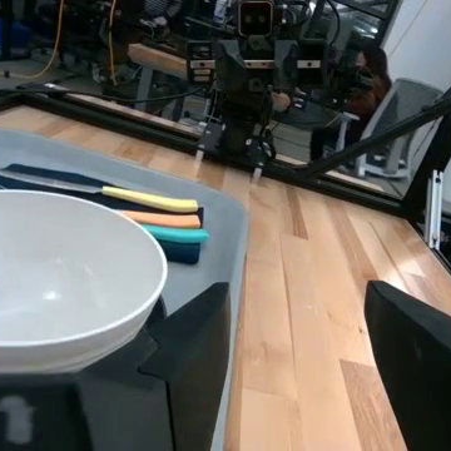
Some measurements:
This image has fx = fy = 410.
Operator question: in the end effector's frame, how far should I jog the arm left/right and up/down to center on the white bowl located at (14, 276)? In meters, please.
0.183 m to the left; 0.068 m down
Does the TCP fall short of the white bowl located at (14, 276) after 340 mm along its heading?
No
